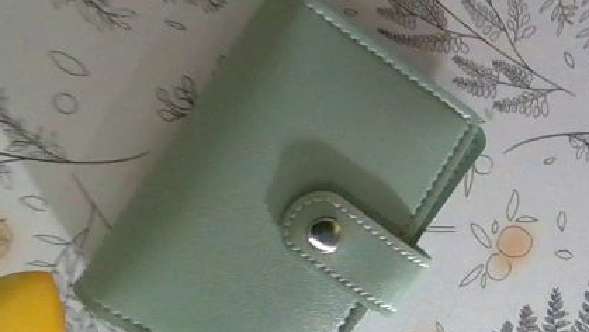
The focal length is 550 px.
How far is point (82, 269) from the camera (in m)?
0.162
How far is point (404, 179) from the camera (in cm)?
15.7
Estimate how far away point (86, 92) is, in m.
0.155
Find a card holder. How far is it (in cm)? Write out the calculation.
Position in the image: (279, 217)
Endpoints: (176, 137), (407, 290)
Apparent span = sqrt((407 - 176)^2 + (290 - 137)^2) = 277 px
Actual span ≈ 8.0 cm
Distance = focal length * actual span / apparent span = 550 * 8.0 / 277 = 15.9 cm
